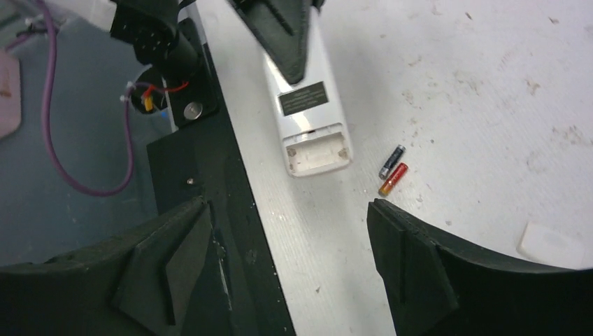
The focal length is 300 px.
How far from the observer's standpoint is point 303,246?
0.347 metres

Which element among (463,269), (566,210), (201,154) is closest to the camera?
(463,269)

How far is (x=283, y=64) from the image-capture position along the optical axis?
23.3 cm

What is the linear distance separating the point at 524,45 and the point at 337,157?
311mm

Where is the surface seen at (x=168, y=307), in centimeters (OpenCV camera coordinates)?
(-4.4, 4.8, 10.4)

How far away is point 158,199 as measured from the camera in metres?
0.412

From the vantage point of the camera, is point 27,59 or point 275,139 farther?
point 27,59

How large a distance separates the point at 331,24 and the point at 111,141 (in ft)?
1.252

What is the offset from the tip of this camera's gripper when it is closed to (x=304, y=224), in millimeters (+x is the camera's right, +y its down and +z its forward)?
(15, 48, 205)

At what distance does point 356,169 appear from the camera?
362 mm

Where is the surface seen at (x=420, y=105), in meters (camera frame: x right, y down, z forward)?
(0.154, -0.076, 0.369)

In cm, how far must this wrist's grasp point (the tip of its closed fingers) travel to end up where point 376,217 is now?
4.2

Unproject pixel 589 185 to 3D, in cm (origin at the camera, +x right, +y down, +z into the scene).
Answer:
(29.3, 1.8, 29.8)

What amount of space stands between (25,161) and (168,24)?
1.228 feet

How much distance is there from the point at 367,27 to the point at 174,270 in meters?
0.420

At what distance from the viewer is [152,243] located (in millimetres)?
92

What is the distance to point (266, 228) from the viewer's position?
1.195ft

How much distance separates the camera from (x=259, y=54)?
1.500 feet

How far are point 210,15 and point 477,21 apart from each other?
40.7 centimetres

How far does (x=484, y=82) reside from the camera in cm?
35.9

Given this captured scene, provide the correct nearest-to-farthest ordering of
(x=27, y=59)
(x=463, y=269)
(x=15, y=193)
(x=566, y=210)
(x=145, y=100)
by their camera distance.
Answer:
(x=463, y=269), (x=566, y=210), (x=145, y=100), (x=15, y=193), (x=27, y=59)

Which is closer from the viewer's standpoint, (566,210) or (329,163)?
(329,163)

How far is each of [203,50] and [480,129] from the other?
1.342ft

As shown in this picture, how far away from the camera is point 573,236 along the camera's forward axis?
28.7 cm

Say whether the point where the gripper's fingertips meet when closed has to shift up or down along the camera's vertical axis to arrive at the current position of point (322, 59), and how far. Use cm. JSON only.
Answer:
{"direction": "up", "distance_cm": 10.1}

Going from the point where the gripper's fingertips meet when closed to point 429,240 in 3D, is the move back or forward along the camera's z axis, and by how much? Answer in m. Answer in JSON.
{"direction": "back", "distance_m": 0.057}

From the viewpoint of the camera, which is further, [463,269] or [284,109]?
[284,109]
